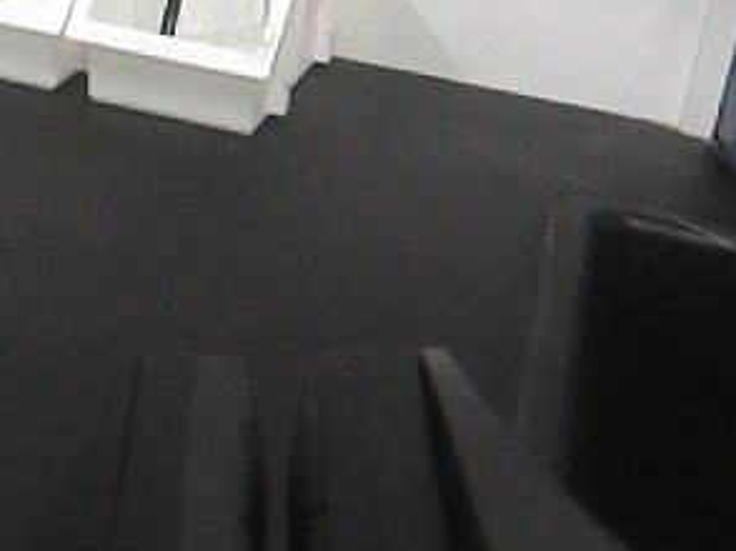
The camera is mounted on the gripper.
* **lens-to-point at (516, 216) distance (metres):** 0.82
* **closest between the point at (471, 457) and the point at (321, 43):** point at (471, 457)
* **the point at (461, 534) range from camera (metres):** 0.10
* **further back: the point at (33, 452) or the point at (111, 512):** point at (33, 452)
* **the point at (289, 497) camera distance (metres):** 0.11
